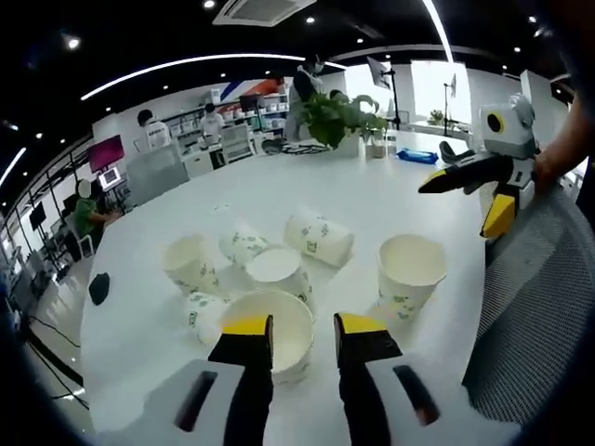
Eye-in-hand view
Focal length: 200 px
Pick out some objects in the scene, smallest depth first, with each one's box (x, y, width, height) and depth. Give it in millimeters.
white paper cup: [184, 293, 45, 55], 158 mm
white paper cup: [245, 248, 67, 62], 171 mm
white paper cup: [378, 235, 68, 87], 183 mm
white paper cup: [162, 234, 57, 61], 201 mm
white paper cup: [219, 225, 53, 44], 252 mm
white paper cup: [284, 211, 70, 57], 268 mm
blue plastic packet: [396, 148, 43, 16], 698 mm
green potted plant: [302, 94, 85, 57], 707 mm
computer monitor: [367, 57, 24, 33], 1598 mm
green potted plant: [427, 110, 27, 19], 2939 mm
computer monitor: [240, 95, 24, 17], 3507 mm

